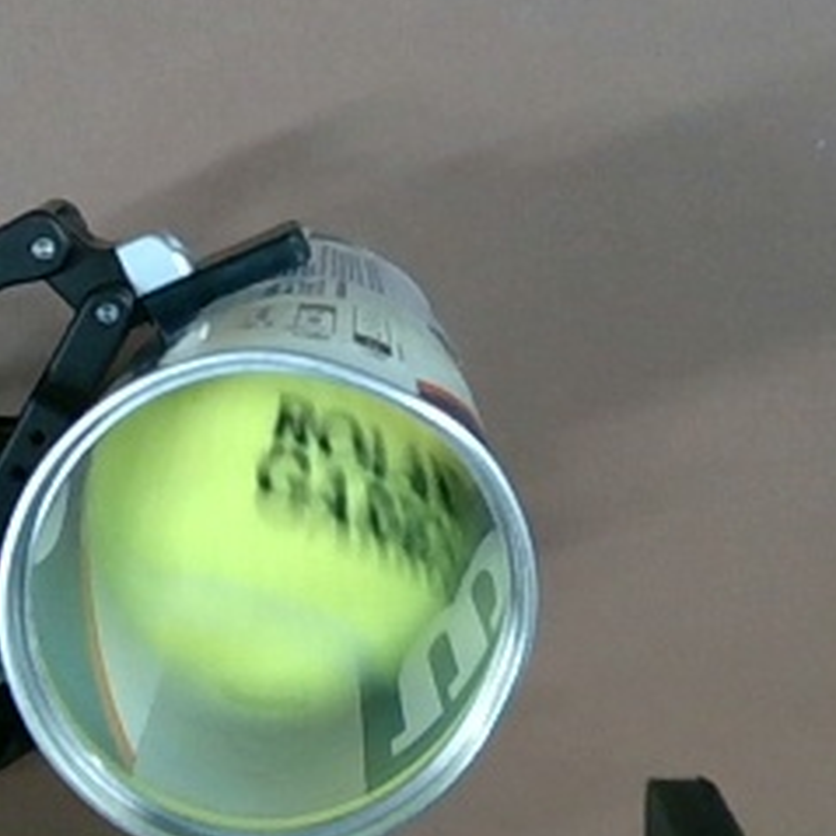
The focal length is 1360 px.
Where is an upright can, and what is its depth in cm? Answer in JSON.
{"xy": [274, 589], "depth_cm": 21.4}
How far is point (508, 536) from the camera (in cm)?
20.1
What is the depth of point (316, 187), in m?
0.379
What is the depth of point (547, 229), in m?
0.384
